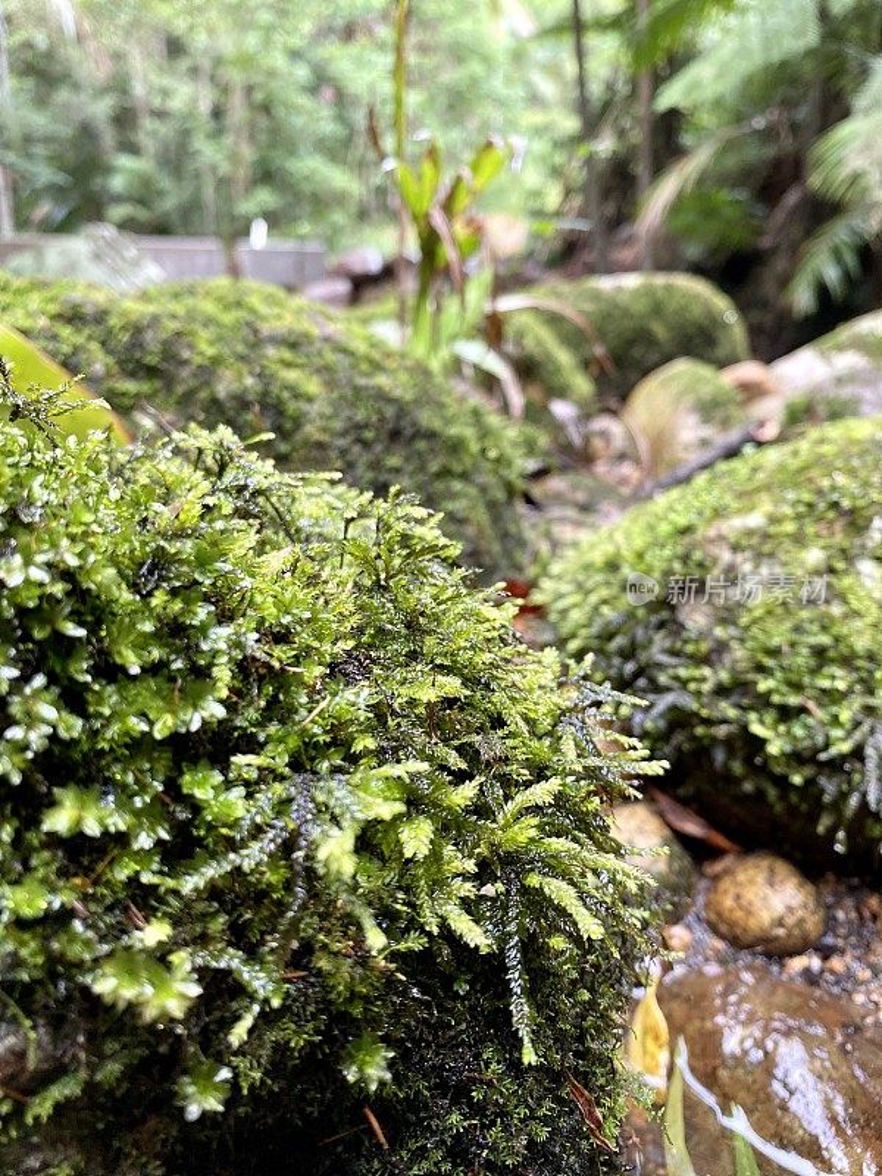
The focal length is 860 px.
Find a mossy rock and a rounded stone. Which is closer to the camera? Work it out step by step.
Mossy rock: pixel (624, 332), depth ≈ 112.1 cm
Rounded stone: pixel (766, 906), depth ≈ 42.4 cm
Compare the depths: 42.4 < 112.1
Closer: rounded stone
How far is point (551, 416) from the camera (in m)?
0.899
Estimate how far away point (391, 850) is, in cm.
28.2
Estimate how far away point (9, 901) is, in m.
0.252
